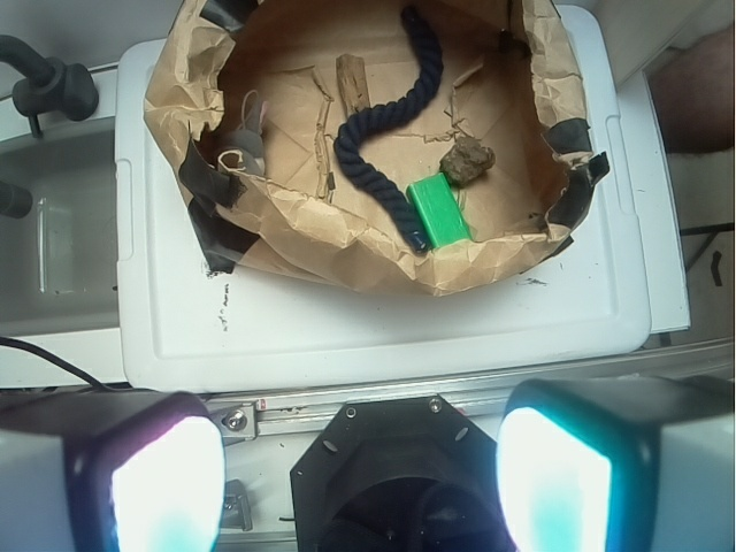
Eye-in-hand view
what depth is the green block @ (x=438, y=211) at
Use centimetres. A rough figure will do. 28
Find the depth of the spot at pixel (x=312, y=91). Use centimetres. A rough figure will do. 31
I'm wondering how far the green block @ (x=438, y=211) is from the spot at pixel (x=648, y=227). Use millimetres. 179
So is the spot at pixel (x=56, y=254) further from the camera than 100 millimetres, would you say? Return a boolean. true
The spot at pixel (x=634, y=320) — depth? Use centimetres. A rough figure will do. 29
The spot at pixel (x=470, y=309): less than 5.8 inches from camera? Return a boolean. false
